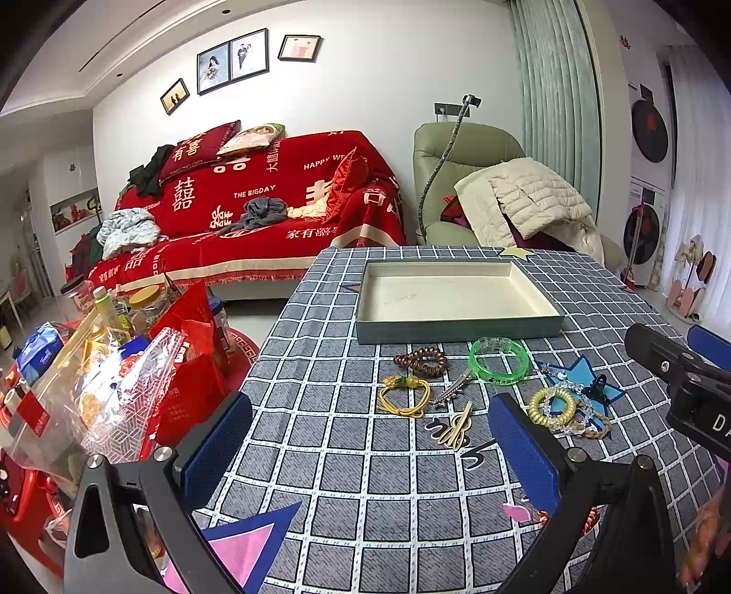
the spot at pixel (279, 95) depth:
1.5 meters.
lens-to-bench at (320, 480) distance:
0.2 meters.
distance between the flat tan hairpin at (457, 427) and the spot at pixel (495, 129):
1.7 meters.
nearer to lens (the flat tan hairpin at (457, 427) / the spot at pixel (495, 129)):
The flat tan hairpin at (457, 427).
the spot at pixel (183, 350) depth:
0.3 meters.
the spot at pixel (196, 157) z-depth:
1.5 meters.
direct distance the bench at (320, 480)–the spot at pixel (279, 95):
2.3 meters.
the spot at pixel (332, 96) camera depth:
1.6 meters.
